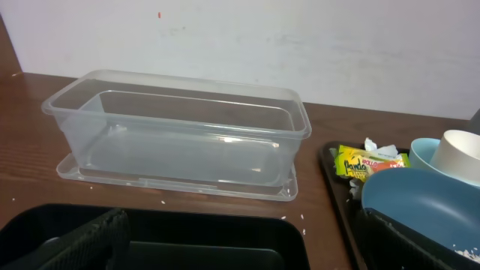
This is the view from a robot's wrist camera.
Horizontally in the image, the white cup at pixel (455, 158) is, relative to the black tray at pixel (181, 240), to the right.
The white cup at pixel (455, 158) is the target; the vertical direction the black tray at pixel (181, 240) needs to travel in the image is up.
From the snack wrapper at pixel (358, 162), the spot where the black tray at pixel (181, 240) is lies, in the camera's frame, 9.1 in left, 2.8 in down and 3.6 in back.
